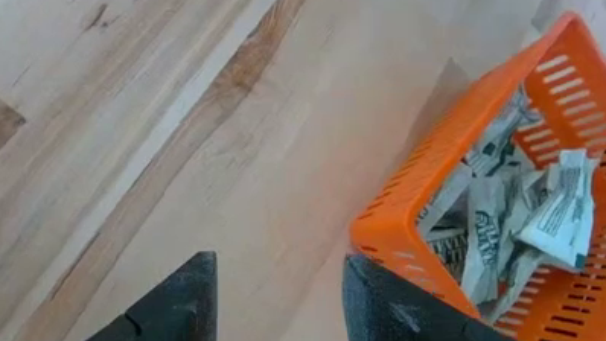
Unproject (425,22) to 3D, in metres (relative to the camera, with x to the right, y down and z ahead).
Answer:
(0.065, -0.080, 0.281)

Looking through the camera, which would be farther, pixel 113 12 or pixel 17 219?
pixel 113 12

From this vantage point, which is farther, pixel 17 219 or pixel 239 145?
pixel 239 145

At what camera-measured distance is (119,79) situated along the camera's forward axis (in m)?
0.188

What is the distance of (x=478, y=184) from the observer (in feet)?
0.811

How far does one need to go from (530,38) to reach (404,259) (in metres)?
0.203

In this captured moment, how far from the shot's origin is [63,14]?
180 mm

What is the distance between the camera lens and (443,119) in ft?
0.875

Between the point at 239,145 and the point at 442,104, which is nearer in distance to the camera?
the point at 239,145

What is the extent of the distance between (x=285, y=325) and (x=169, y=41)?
5.05 inches

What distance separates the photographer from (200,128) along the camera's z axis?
20.2 cm

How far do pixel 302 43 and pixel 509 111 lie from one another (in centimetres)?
10.9

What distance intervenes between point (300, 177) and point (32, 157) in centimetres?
11.1

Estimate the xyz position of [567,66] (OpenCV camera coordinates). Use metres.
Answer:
(0.128, -0.051, 0.262)

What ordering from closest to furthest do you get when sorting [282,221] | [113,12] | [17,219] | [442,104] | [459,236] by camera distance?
[17,219], [113,12], [282,221], [459,236], [442,104]

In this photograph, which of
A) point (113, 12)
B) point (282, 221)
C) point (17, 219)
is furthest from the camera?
point (282, 221)

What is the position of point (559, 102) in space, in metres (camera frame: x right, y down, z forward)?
(0.132, -0.035, 0.277)

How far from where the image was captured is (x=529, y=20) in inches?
12.94

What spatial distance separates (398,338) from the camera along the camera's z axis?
0.080 meters

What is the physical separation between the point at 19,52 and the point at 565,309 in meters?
0.268

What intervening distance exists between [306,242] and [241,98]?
70 millimetres

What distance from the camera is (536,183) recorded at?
0.259 metres

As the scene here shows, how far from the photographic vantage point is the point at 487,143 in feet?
0.828
